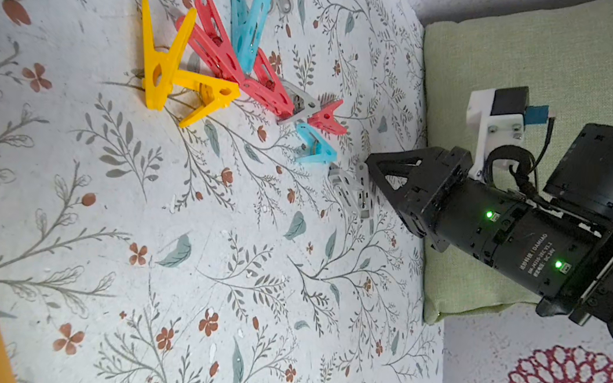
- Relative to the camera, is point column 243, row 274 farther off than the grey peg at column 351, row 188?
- no
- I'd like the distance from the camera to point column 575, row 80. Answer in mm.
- The camera sees point column 575, row 80 at a depth of 568 mm.
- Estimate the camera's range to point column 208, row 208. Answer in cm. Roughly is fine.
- Point column 208, row 208 appears at a camera distance of 25 cm.
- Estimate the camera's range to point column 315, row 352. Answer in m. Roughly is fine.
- Seen from the camera, point column 315, row 352 lies at a depth of 0.34 m.
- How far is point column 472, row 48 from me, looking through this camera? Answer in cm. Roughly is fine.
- The range from the camera to point column 472, row 48 is 63 cm.
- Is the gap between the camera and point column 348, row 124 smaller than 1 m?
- yes
